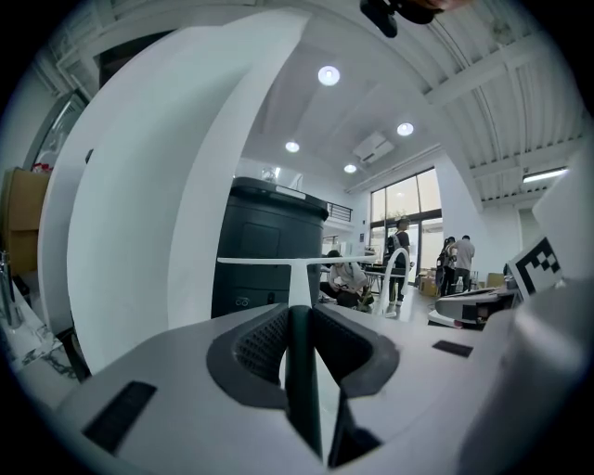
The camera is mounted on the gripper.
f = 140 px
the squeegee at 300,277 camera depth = 13.8cm.
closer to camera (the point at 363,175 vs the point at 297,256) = The point at 297,256.
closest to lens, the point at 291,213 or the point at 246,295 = The point at 246,295.
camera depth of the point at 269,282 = 54.0cm.
